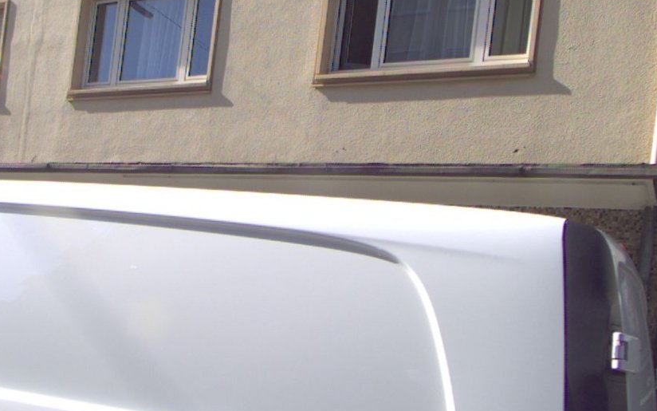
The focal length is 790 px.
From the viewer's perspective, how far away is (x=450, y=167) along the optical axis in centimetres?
812

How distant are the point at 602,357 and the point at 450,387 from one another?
312 millimetres

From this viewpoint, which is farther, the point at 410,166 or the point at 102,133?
the point at 102,133

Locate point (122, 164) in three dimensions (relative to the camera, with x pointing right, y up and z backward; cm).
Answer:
(-263, 50, -993)

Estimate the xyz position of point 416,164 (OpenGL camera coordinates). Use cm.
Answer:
(86, 38, -827)

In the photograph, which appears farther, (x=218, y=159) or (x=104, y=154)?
(x=104, y=154)

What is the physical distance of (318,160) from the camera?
344 inches

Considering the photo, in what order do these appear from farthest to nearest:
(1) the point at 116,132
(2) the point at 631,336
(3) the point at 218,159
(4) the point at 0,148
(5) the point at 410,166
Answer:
(4) the point at 0,148, (1) the point at 116,132, (3) the point at 218,159, (5) the point at 410,166, (2) the point at 631,336

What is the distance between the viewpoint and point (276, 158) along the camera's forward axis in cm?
896

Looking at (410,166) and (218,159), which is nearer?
(410,166)

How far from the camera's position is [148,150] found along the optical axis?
32.1ft

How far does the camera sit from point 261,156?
9065mm

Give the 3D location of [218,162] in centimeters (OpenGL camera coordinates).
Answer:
(-131, 48, -930)

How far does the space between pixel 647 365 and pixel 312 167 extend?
7.33 m

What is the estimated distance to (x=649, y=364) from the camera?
1510 mm

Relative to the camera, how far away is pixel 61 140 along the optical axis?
34.3ft

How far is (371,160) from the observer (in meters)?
8.48

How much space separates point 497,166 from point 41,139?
6.58 m

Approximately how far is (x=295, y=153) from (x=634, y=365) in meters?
7.55

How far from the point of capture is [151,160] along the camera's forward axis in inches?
382

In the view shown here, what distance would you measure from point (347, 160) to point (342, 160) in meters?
0.06

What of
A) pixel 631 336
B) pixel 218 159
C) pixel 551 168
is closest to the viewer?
pixel 631 336

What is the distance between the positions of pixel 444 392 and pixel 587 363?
0.27 m
